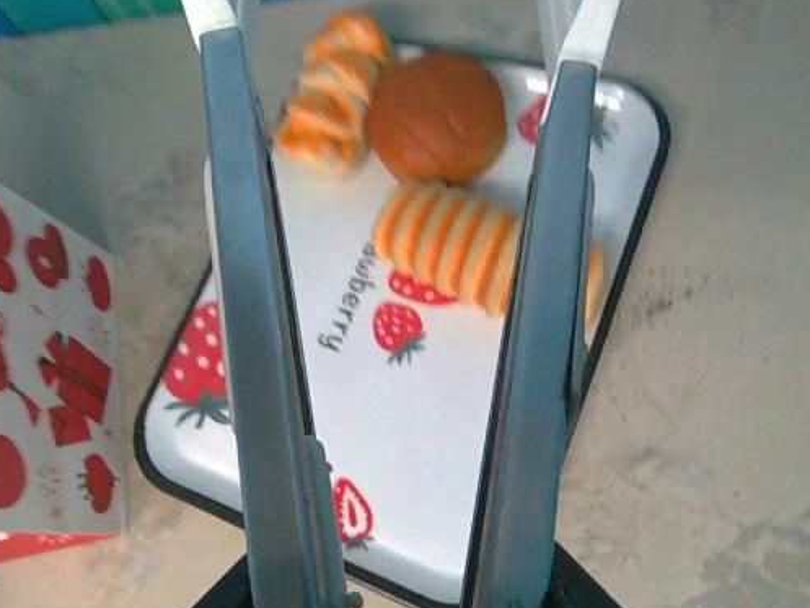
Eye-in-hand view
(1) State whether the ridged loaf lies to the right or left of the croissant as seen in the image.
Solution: right
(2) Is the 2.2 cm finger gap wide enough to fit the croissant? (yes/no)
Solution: no
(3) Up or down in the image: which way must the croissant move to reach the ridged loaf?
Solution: down
